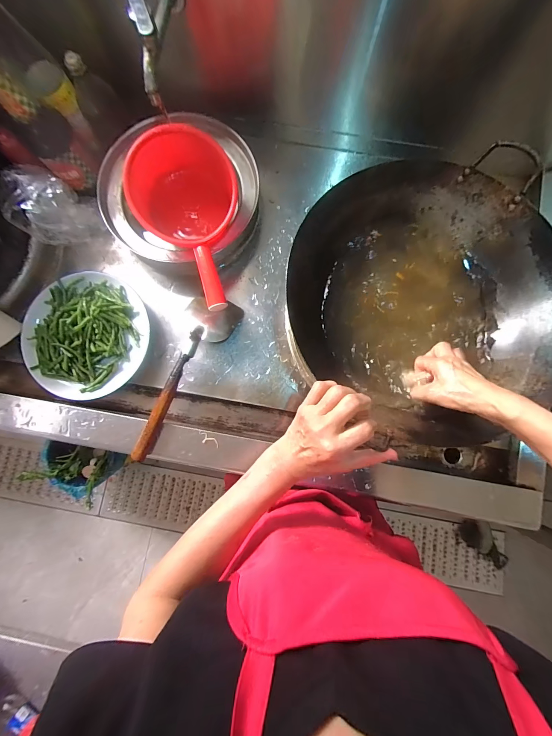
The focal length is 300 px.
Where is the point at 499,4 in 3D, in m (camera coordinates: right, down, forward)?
(0.359, -0.584, 0.478)

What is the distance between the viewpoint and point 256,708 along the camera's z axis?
0.553 feet

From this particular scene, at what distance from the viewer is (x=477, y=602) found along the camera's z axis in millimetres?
1180

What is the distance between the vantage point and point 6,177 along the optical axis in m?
0.519

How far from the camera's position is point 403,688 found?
170 mm

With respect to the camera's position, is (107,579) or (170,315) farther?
(107,579)

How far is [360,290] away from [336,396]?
0.849ft

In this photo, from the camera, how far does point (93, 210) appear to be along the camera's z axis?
589 millimetres

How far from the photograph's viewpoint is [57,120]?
50.2cm

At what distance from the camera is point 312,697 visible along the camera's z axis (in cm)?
17.1

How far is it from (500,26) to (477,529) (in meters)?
1.458

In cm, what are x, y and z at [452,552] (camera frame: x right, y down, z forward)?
(72.0, 75.3, 121.1)

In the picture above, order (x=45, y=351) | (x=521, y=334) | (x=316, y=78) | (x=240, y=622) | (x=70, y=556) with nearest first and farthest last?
(x=240, y=622) < (x=521, y=334) < (x=45, y=351) < (x=316, y=78) < (x=70, y=556)

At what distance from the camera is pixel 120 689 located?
21.0 centimetres

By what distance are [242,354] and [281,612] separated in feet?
1.442

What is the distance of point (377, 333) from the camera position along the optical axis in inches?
20.14

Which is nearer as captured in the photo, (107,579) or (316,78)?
(316,78)

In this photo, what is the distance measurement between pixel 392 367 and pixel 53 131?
27.31 inches

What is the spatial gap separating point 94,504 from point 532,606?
177.5 cm

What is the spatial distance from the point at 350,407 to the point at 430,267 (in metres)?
0.364

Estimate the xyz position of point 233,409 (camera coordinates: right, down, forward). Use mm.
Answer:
(-86, 85, 607)

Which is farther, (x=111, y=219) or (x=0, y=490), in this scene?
(x=0, y=490)

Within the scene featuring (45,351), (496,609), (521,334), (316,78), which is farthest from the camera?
(496,609)
